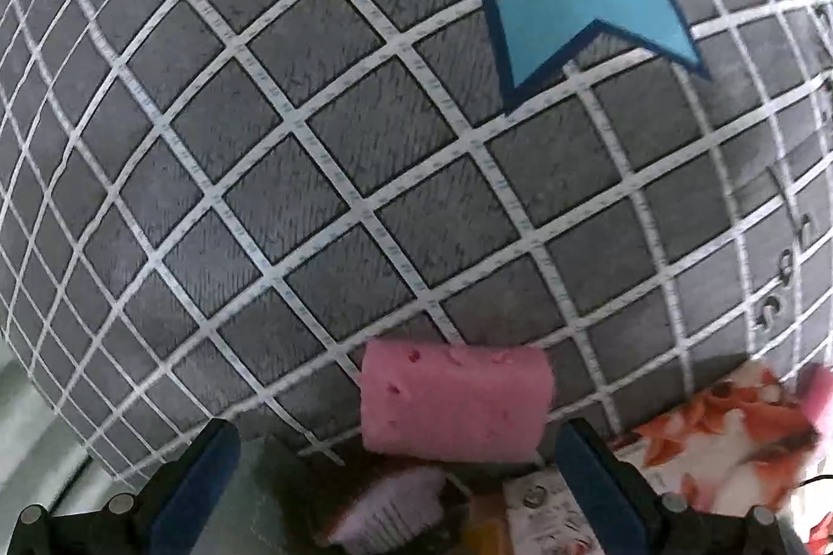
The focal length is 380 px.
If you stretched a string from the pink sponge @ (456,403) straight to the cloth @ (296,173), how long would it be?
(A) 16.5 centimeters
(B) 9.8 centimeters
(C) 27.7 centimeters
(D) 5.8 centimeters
(B) 9.8 centimeters
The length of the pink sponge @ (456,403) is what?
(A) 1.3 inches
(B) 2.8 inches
(B) 2.8 inches
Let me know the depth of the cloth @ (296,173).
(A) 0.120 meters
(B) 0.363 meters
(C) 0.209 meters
(A) 0.120 meters
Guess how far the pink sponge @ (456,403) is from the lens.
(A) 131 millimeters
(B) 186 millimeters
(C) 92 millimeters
(A) 131 millimeters
